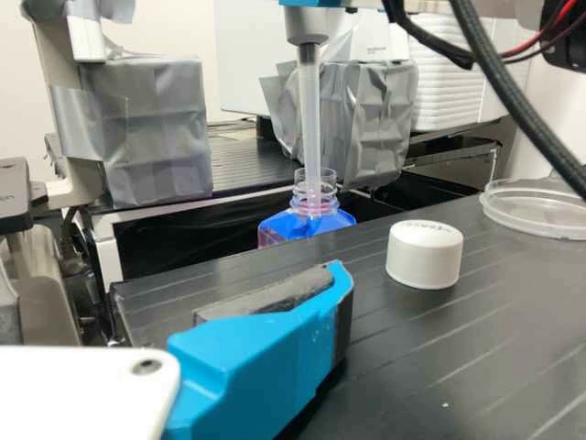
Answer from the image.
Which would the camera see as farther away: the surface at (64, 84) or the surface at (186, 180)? surface at (186, 180)
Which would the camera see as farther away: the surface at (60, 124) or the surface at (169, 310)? surface at (60, 124)
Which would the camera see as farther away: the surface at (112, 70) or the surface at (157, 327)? surface at (112, 70)
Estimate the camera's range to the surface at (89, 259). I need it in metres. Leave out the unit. 0.360
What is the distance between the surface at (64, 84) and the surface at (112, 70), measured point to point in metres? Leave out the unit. 0.036
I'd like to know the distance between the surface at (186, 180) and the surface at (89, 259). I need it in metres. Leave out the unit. 0.114
